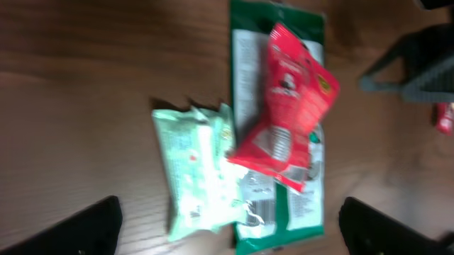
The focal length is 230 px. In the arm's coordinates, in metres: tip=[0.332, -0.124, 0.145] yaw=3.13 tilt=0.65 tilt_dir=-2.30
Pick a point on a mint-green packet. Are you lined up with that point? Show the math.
Mint-green packet: at (194, 131)
Where the gripper would land if lowered straight down: (164, 165)
Offset right in the image ≈ 0.028 m
Offset up in the image ≈ 0.032 m
Image right, in the arm's axes = (cos(yaw), sin(yaw)) = (cos(3.13), sin(3.13)) = (-1.000, 0.012)
Image up, in the arm's axes = (-sin(yaw), cos(yaw)) = (-0.012, -1.000)
Move = offset right · image right + offset up · image up = 0.028 · (-1.000, 0.012) + 0.032 · (-0.012, -1.000) = (-0.028, -0.032) m
Target = tip + move = (0.332, -0.124) + (-0.028, -0.032) = (0.304, -0.156) m
Distance to move = √((-0.028)² + (-0.032)²) = 0.043 m
Lined up (within 0.02 m)? 0.043 ≥ 0.02, so no
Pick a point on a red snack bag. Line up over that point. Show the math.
Red snack bag: at (301, 87)
Where the gripper would land if lowered straight down: (164, 165)
Offset right in the image ≈ 0.126 m
Offset up in the image ≈ 0.077 m
Image right, in the arm's axes = (cos(yaw), sin(yaw)) = (cos(3.13), sin(3.13)) = (-1.000, 0.012)
Image up, in the arm's axes = (-sin(yaw), cos(yaw)) = (-0.012, -1.000)
Move = offset right · image right + offset up · image up = 0.126 · (-1.000, 0.012) + 0.077 · (-0.012, -1.000) = (-0.127, -0.075) m
Target = tip + move = (0.332, -0.124) + (-0.127, -0.075) = (0.205, -0.199) m
Distance to move = √((-0.127)² + (-0.075)²) = 0.147 m
Already lined up (within 0.02 m)? 0.147 ≥ 0.02, so no
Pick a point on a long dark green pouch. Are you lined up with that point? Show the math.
Long dark green pouch: at (284, 220)
Where the gripper would land if lowered straight down: (164, 165)
Offset right in the image ≈ 0.147 m
Offset up in the image ≈ -0.076 m
Image right, in the arm's axes = (cos(yaw), sin(yaw)) = (cos(3.13), sin(3.13)) = (-1.000, 0.012)
Image up, in the arm's axes = (-sin(yaw), cos(yaw)) = (-0.012, -1.000)
Move = offset right · image right + offset up · image up = 0.147 · (-1.000, 0.012) + (-0.076) · (-0.012, -1.000) = (-0.146, 0.078) m
Target = tip + move = (0.332, -0.124) + (-0.146, 0.078) = (0.186, -0.046) m
Distance to move = √((-0.146)² + 0.078²) = 0.166 m
Lined up (within 0.02 m)? 0.166 ≥ 0.02, so no
